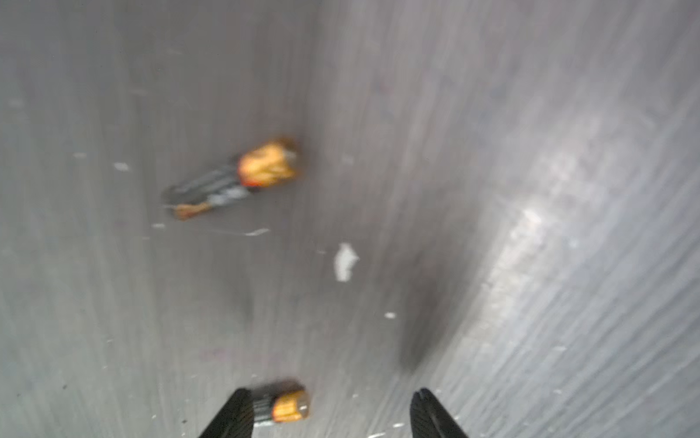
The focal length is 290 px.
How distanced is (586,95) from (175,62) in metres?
0.10

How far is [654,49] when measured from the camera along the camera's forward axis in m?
0.06

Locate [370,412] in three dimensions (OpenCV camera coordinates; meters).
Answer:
(0.008, 0.074, 0.116)

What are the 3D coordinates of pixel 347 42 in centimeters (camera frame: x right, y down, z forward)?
(-0.1, -3.8, 7.0)

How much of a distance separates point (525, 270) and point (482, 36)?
2.17 inches

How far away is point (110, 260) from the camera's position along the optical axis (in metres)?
0.12

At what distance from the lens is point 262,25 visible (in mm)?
72

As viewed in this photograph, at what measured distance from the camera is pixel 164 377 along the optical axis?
0.14 metres

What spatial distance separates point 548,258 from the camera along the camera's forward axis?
7.9 cm

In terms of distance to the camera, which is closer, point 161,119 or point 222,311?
point 161,119

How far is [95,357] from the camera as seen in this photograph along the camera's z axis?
0.482ft

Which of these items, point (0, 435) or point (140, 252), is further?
point (0, 435)

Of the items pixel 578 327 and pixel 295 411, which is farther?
pixel 295 411

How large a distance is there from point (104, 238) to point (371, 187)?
10.9 cm

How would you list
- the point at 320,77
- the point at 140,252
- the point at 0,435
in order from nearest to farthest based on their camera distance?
1. the point at 320,77
2. the point at 140,252
3. the point at 0,435

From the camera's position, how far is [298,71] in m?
0.07

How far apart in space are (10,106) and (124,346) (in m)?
0.10

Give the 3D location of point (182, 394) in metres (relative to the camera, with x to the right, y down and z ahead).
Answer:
(-0.086, 0.085, 0.141)

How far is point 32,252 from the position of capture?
12.4cm

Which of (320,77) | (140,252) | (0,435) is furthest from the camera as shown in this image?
(0,435)

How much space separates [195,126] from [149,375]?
13.0 centimetres

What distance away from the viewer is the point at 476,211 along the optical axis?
7.8 cm

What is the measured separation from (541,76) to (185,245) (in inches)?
4.46
